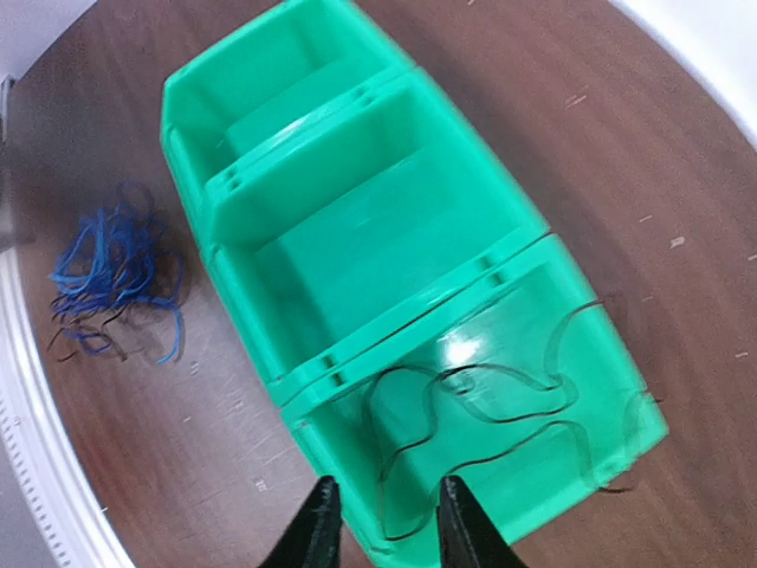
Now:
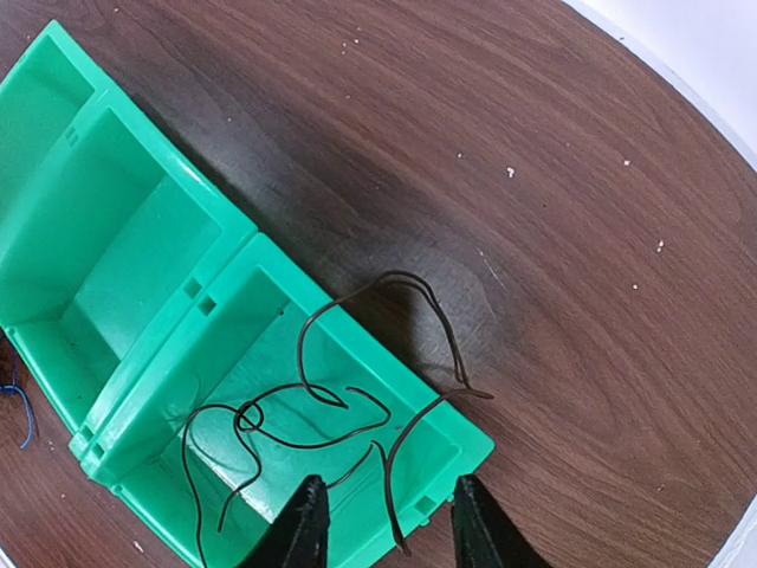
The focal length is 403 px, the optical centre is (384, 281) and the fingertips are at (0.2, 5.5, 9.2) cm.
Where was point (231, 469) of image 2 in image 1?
[403, 427]
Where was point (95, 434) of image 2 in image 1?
[340, 364]
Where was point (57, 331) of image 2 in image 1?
[253, 262]
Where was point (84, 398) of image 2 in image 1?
[279, 330]
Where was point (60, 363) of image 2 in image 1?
[259, 292]
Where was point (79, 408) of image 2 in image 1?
[278, 338]
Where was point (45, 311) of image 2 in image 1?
[251, 240]
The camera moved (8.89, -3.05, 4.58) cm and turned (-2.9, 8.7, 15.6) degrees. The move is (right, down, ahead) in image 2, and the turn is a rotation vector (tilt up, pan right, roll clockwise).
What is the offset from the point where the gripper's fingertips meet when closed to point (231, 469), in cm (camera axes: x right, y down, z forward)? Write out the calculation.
Match in image 1: (403, 427)
Lens distortion: too large to triangulate
Depth ≈ 20.9 cm
Right of the camera ≈ -9.1 cm
Down from the camera ≈ 11.1 cm
Offset = (right, down, depth) − fingertips = (-9.1, 11.1, 20.9) − (0.2, 5.5, 9.2) = (-9.3, 5.6, 11.7) cm
Would the fingertips close on that exact spot? no
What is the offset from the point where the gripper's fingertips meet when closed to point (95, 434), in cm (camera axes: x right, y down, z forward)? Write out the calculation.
Match in image 1: (340, 364)
Lens distortion: too large to triangulate
Depth ≈ 13.6 cm
Right of the camera ≈ -12.7 cm
Down from the camera ≈ 6.8 cm
Offset = (right, down, depth) − fingertips = (-12.7, 6.8, 13.6) − (0.2, 5.5, 9.2) = (-12.9, 1.3, 4.4) cm
Would the fingertips close on that exact spot? no
